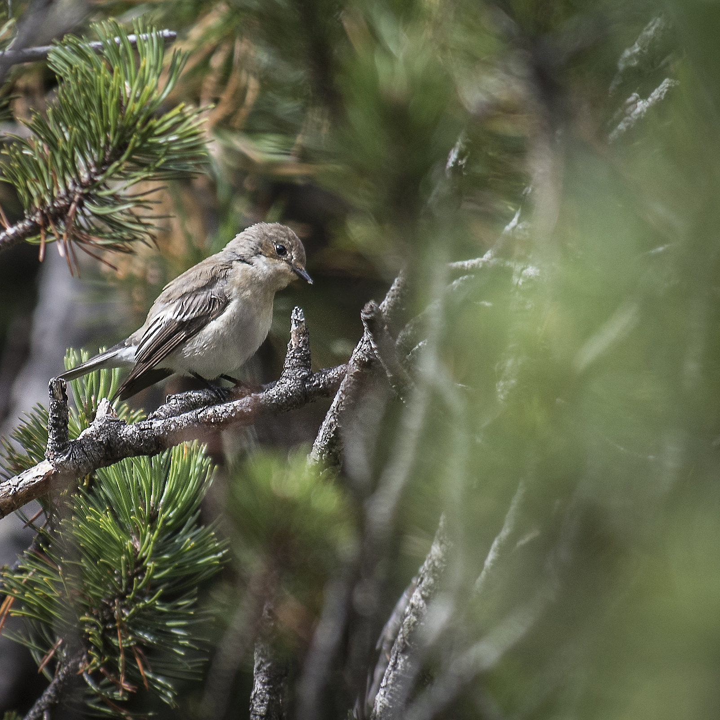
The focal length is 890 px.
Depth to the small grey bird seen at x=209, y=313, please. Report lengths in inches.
16.0 in
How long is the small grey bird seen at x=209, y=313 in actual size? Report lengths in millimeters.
122 mm
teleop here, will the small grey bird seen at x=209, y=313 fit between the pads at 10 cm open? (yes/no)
yes
